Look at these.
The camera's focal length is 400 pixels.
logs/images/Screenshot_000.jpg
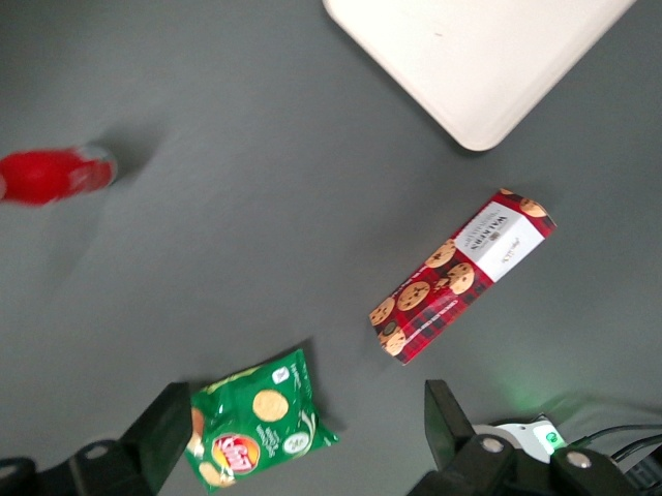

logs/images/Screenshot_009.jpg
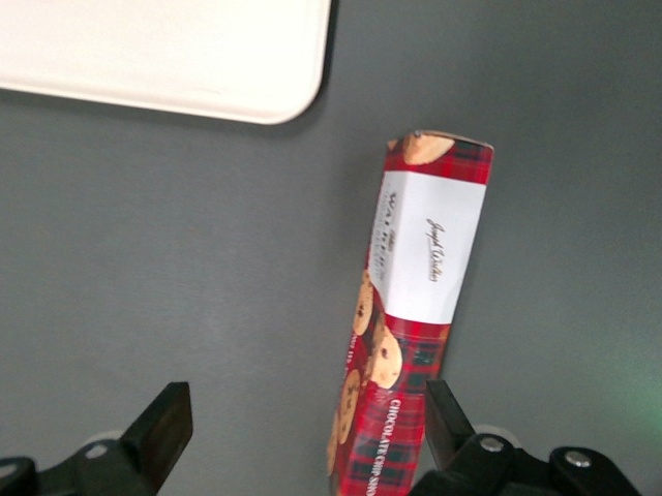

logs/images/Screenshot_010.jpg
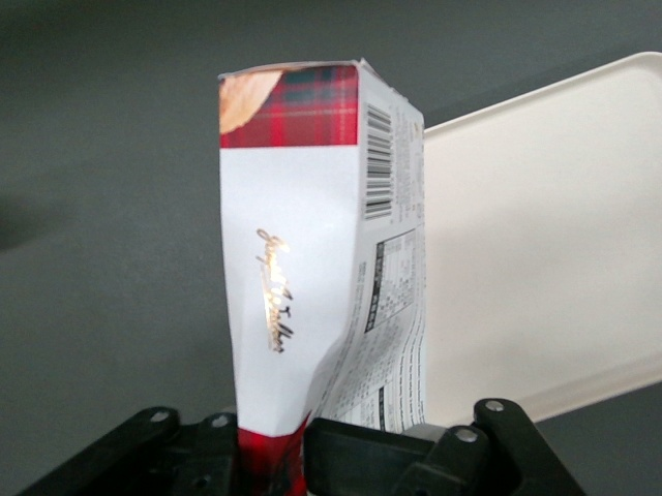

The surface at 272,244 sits 0.100 metres from the camera.
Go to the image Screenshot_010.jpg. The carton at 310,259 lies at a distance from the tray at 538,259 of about 0.323 metres.
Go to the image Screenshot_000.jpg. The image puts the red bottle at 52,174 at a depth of 0.338 metres.
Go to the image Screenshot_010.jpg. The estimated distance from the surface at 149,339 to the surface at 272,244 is 0.320 metres.
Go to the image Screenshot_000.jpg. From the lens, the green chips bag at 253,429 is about 0.511 metres away.
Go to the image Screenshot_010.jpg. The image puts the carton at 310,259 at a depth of 0.099 metres.
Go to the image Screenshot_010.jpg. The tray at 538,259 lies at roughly 0.361 metres from the camera.
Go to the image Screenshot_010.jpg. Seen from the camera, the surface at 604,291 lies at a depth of 0.358 metres.
